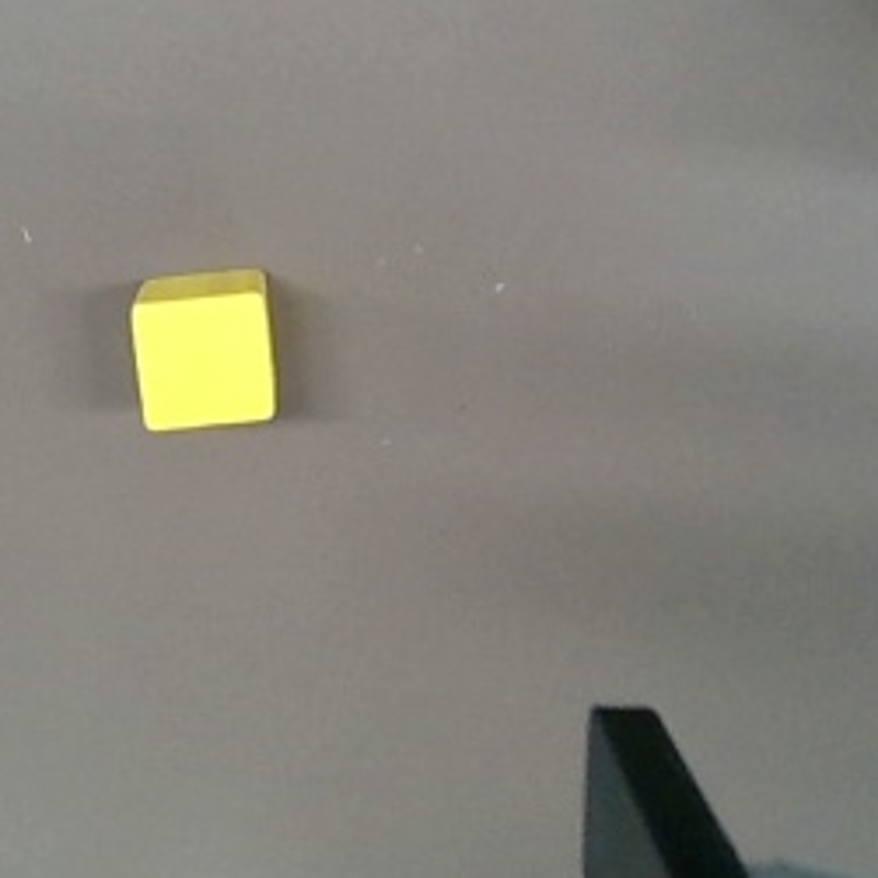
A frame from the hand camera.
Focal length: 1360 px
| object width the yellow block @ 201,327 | 50 mm |
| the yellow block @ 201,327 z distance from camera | 504 mm |
